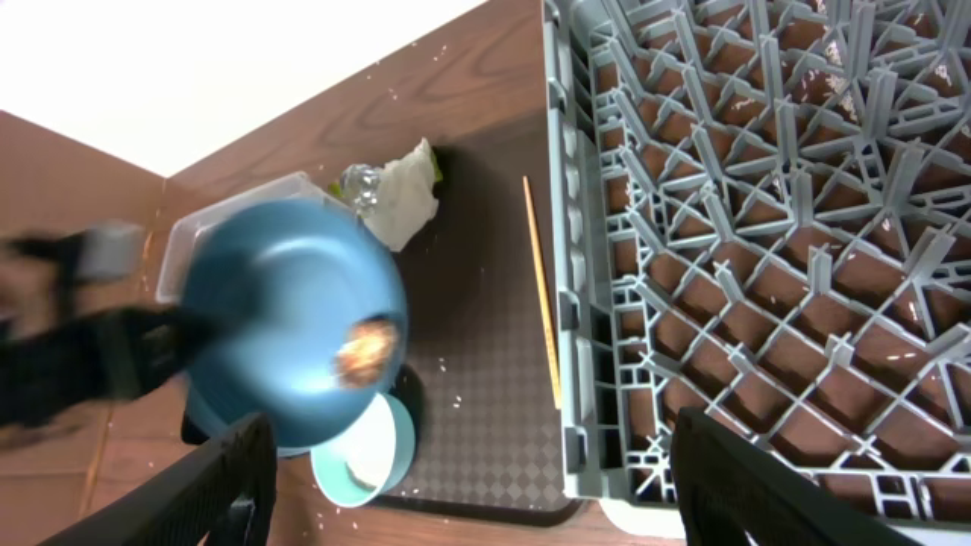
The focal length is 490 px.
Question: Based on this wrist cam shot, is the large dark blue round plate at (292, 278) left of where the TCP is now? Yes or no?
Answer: Yes

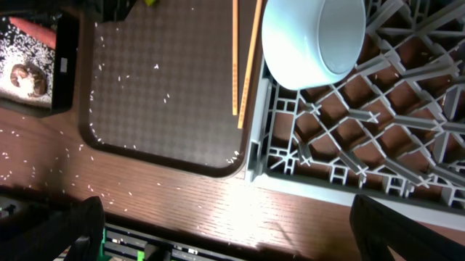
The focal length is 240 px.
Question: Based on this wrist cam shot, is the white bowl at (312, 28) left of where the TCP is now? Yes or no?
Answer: No

